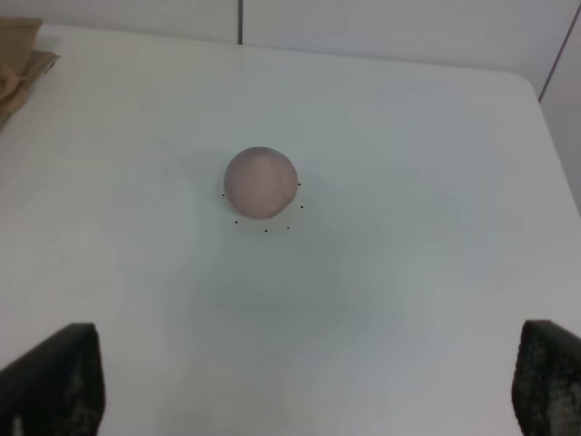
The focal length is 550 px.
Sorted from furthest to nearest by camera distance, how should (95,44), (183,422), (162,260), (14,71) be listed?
(95,44) > (14,71) > (162,260) > (183,422)

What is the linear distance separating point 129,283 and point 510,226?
351mm

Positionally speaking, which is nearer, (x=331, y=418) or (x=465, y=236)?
(x=331, y=418)

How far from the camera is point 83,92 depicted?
0.621 meters

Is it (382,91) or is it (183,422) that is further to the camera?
(382,91)

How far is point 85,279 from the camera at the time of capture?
1.494ft

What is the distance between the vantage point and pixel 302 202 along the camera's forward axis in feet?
1.743

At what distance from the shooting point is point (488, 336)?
44.5 centimetres

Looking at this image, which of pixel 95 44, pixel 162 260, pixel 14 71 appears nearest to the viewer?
pixel 162 260

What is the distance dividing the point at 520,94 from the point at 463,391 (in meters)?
0.414

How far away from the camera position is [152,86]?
63.8 cm

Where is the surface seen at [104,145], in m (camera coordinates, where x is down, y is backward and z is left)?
(-0.074, -0.565, 0.191)

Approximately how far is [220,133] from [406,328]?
0.936 ft

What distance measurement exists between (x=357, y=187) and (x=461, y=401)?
8.89 inches

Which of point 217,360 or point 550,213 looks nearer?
point 217,360

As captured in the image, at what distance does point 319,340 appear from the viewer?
432mm

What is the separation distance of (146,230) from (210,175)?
0.089m

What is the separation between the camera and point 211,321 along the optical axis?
1.434 ft

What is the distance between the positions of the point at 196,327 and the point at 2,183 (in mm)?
244

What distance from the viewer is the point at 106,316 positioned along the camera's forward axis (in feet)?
1.421

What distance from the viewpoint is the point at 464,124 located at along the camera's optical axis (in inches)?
24.79

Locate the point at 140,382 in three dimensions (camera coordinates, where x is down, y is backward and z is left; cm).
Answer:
(11.8, -39.9, 10.9)

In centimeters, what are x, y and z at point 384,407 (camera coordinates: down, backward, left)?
(13.5, -39.9, -6.6)
